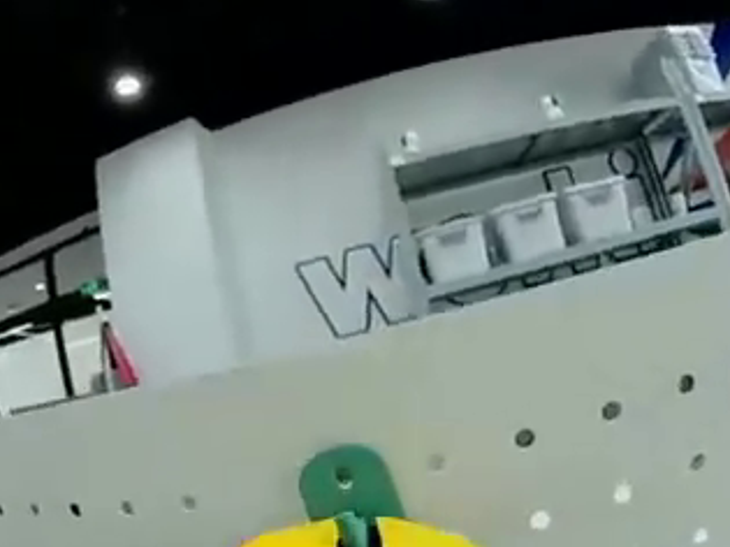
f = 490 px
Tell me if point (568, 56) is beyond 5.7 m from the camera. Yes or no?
no
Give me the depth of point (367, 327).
2.59 m
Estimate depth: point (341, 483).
0.12 m
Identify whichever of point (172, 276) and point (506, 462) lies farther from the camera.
point (172, 276)
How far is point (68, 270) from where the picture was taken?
3.35 m
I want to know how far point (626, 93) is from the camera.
2.55 m
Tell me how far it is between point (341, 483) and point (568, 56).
3.14 m
